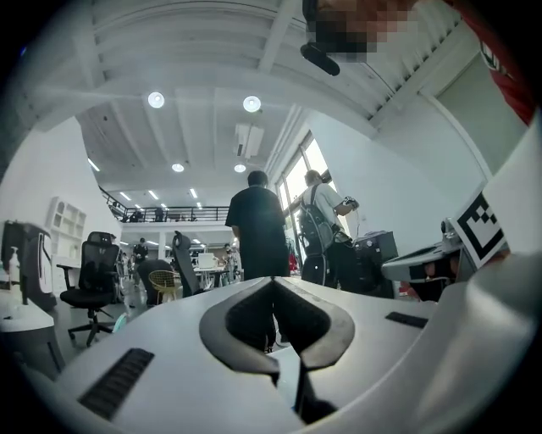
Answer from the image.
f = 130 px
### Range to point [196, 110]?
I'd estimate 362.5 cm.

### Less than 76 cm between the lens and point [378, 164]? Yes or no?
No

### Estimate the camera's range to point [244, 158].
Roughly 600.7 cm.

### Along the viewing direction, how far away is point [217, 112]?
It's about 381.3 cm away.

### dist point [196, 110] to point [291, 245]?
~631.6 cm

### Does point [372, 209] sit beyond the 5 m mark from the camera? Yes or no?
No

